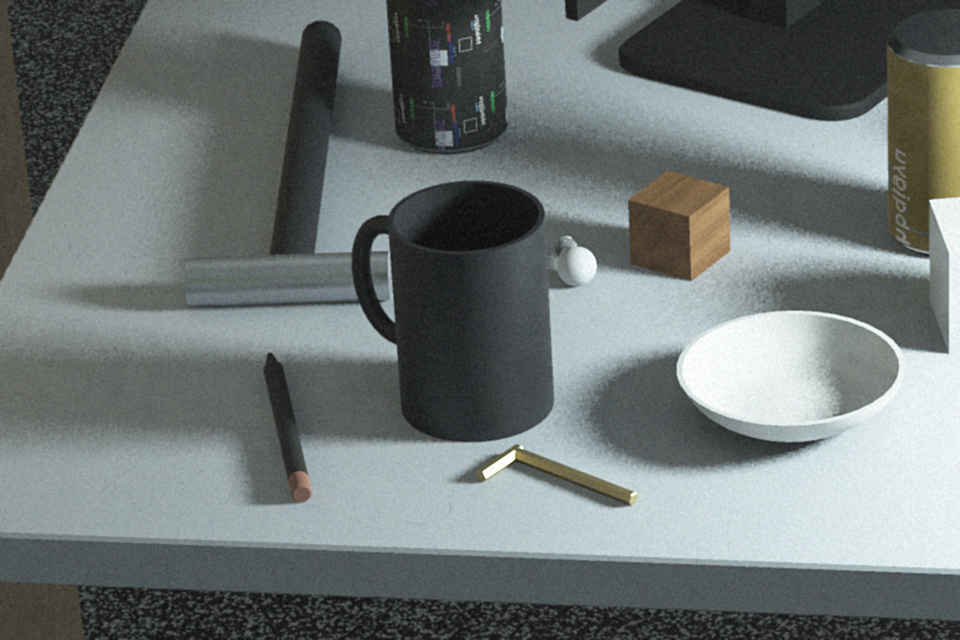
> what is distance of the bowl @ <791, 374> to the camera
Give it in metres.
2.09 m.
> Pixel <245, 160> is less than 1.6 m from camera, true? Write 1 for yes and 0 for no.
0
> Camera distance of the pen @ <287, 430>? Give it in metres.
2.06 m.
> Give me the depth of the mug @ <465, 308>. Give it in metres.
2.02 m.
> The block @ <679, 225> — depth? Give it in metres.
2.18 m.
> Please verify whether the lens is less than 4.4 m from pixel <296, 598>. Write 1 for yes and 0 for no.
1
